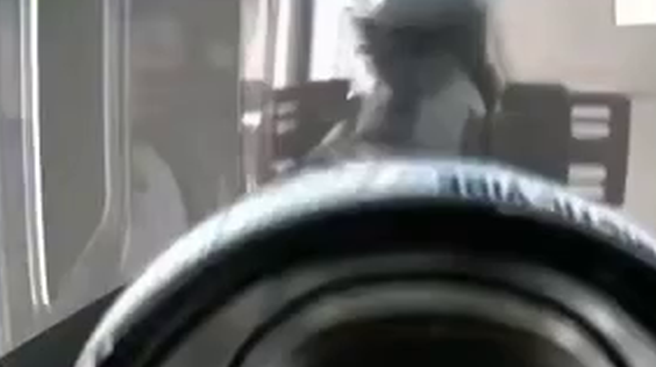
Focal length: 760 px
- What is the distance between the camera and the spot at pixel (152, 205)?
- 0.206 metres
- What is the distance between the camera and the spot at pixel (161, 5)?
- 0.198 metres
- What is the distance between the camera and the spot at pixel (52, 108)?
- 0.211 metres
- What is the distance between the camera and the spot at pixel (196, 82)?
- 0.200 metres
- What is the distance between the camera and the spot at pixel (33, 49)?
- 0.209 metres
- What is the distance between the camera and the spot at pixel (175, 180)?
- 0.203 metres
